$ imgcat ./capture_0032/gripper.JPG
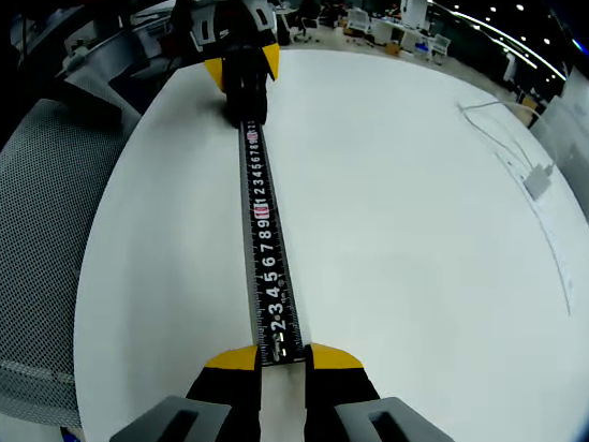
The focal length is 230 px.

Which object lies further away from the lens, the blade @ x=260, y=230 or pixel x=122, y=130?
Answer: pixel x=122, y=130
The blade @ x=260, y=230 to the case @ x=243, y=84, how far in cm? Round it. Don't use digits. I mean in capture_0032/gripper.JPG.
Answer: seventeen centimetres
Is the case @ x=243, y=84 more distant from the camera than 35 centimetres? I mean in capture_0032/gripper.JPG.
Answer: no
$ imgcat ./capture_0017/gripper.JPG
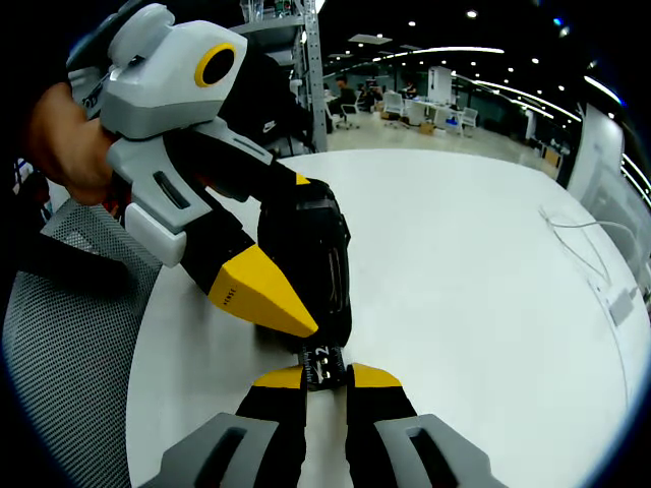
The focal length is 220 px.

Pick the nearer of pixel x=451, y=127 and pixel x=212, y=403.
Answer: pixel x=212, y=403
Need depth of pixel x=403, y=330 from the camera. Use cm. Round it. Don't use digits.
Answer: fourteen centimetres
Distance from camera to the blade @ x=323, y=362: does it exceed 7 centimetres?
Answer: yes
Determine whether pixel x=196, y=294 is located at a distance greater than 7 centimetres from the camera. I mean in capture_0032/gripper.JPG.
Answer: yes
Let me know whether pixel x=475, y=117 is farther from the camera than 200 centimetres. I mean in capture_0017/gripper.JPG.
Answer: yes
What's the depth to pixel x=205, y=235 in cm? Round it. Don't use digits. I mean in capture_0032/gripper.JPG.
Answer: sixteen centimetres
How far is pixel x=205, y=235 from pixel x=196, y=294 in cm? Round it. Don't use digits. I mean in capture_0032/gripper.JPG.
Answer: four centimetres
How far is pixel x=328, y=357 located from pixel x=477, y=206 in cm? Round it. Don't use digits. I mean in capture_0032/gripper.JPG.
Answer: twenty-two centimetres
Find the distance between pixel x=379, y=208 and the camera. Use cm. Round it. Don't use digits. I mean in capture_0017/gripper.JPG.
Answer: twenty-five centimetres
